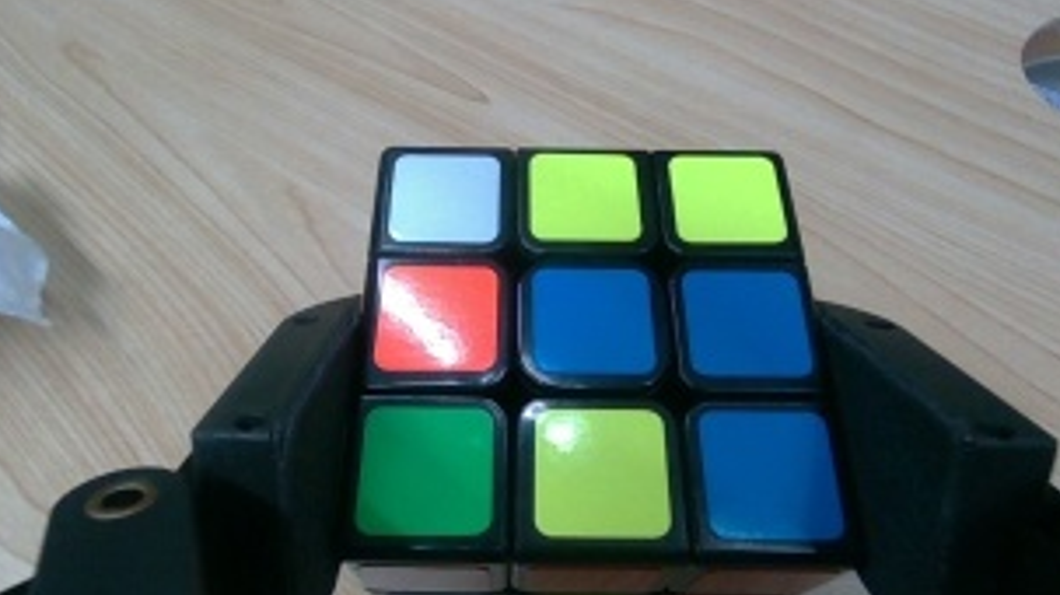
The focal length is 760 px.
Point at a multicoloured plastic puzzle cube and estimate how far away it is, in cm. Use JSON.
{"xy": [596, 491], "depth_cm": 7.3}
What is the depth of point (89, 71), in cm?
25.2
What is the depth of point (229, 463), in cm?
6.0
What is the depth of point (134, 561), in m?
0.052
